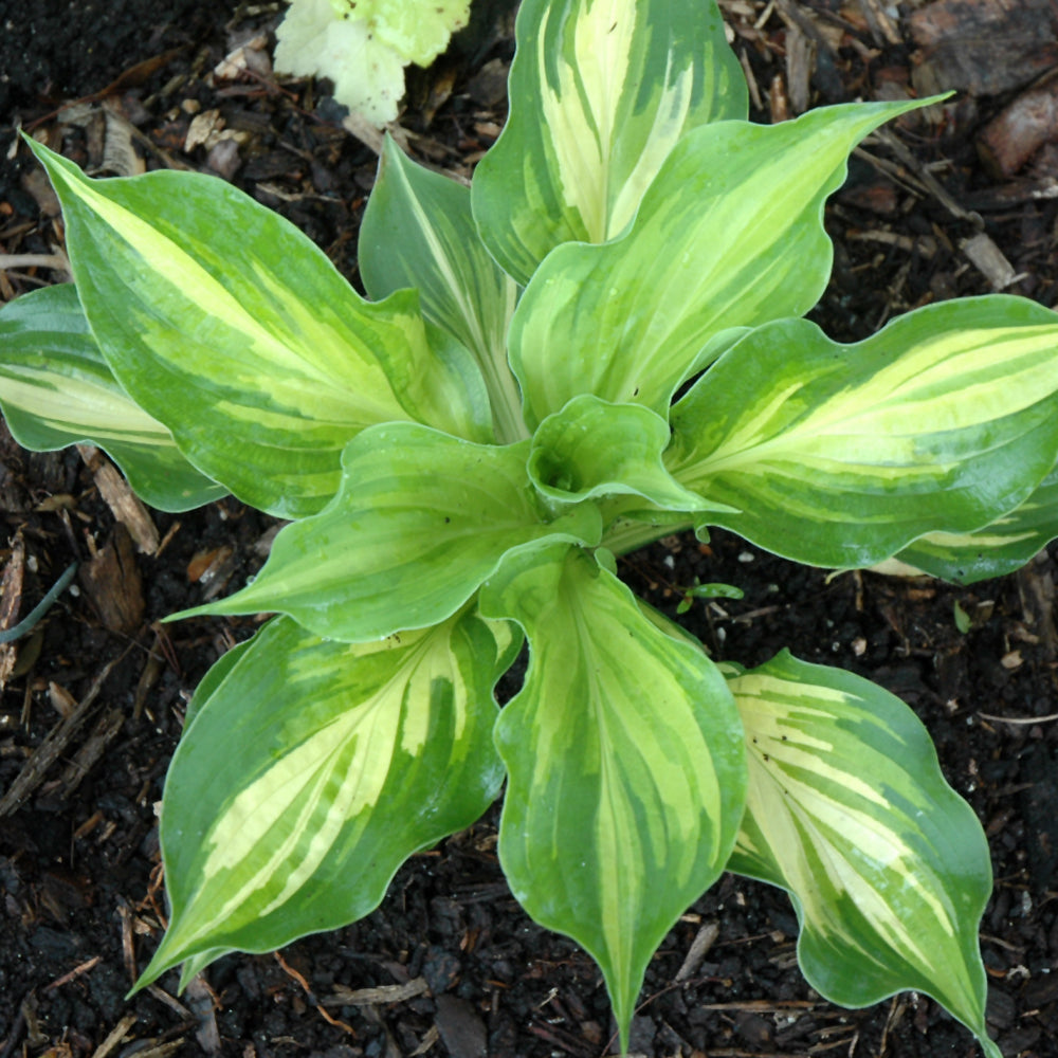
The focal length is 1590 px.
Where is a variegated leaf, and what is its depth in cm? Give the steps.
Pixel: (249, 334)
Edges: (33, 147), (484, 436)
Span in the image = √((484 - 33)² + (436 - 147)²) = 536 px
True span ≈ 11.9 cm
Distance from the camera = focal length · true span / span in the image = 1590 · 11.9 / 536 = 35.3 cm
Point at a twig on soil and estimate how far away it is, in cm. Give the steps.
Pixel: (313, 998)
Edges: (273, 952), (353, 1038)
Span in the image = √((353 - 273)² + (1038 - 952)²) = 117 px
True span ≈ 3.2 cm
Distance from the camera = focal length · true span / span in the image = 1590 · 3.2 / 117 = 43.5 cm
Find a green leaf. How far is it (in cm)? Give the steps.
Pixel: (612, 765)
Edges: (578, 549), (624, 1044)
Span in the image = √((624 - 578)² + (1044 - 549)²) = 497 px
True span ≈ 10.8 cm
Distance from the camera = focal length · true span / span in the image = 1590 · 10.8 / 497 = 34.6 cm
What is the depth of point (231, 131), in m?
0.486
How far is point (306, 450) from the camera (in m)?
0.367
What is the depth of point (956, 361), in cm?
34.4
